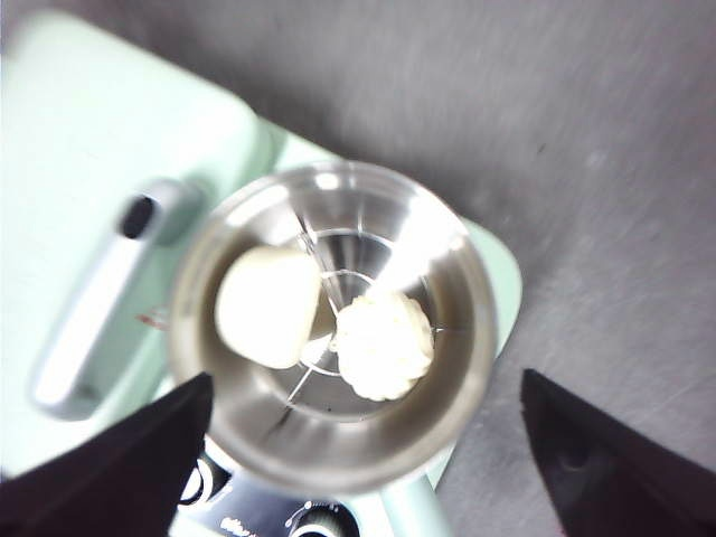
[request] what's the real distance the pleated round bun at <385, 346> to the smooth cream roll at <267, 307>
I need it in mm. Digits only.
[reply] 62
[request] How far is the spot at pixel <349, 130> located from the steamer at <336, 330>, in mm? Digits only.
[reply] 177
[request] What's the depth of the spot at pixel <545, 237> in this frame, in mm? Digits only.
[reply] 375
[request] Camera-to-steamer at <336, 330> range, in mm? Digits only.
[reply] 280
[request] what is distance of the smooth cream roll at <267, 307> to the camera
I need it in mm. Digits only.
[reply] 255
